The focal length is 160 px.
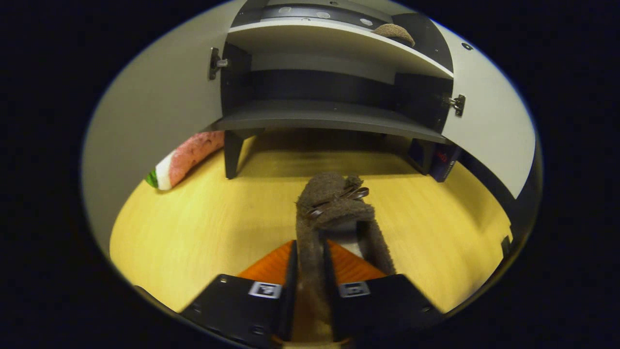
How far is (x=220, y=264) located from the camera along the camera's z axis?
13.4cm

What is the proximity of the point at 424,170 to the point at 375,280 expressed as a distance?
379mm

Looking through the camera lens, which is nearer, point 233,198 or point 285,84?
point 233,198

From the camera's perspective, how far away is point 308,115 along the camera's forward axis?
0.221 m

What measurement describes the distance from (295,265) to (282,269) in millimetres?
14

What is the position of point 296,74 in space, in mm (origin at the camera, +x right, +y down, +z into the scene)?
(-38, -340, 359)

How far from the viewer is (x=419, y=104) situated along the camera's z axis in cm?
30.3

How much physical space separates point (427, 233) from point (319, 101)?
42.8cm

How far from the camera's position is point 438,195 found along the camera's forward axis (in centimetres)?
27.3

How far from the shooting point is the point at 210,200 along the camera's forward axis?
8.37 inches

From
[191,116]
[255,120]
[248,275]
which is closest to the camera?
[248,275]

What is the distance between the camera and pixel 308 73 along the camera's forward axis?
1.180 ft

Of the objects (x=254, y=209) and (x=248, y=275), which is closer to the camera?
(x=248, y=275)

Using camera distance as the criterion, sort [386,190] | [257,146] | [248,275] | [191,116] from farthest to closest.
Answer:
[257,146], [386,190], [191,116], [248,275]

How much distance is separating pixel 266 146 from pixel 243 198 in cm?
18.4

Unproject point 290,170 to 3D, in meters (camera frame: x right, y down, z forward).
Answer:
(-0.037, -0.015, 0.294)

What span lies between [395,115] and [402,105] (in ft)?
0.332

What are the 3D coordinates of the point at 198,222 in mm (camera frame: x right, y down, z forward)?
(-163, 75, 176)

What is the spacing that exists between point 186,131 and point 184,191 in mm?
170

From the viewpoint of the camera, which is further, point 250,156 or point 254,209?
point 250,156

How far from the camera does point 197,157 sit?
0.263m

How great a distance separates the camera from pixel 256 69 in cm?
32.8

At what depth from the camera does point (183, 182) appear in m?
0.237
